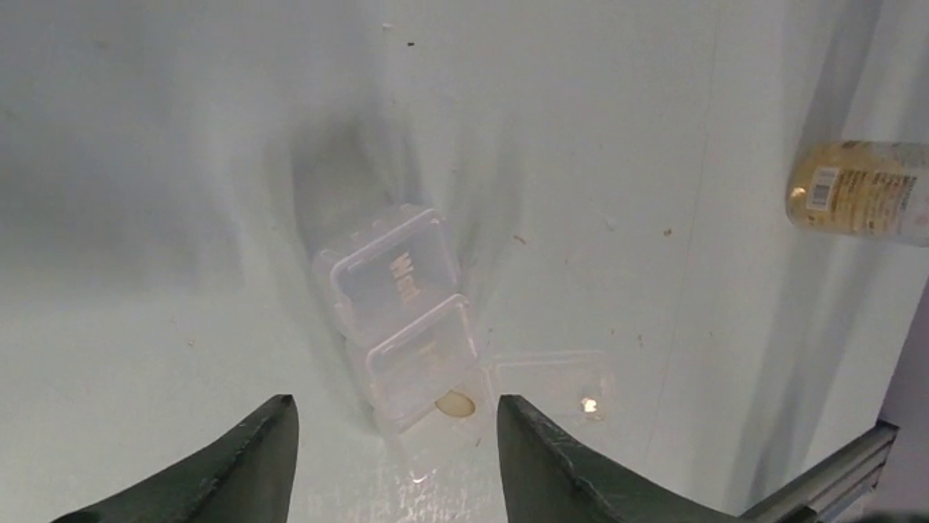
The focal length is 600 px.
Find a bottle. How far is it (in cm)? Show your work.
Position in the image: (896, 193)
Edges: (884, 239), (889, 143)
Apparent size = sqrt((889 - 884)^2 + (239 - 143)^2) = 96 px
Physical size: about 4.9 cm
Depth = focal length * physical size / apparent size = 600 * 4.9 / 96 = 30.6 cm
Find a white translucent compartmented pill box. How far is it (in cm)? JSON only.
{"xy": [387, 269], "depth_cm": 18.0}
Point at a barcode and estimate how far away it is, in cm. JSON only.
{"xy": [827, 173], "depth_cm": 32.1}
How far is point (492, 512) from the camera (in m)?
0.270
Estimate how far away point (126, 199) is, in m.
0.142
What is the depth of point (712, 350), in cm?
34.5
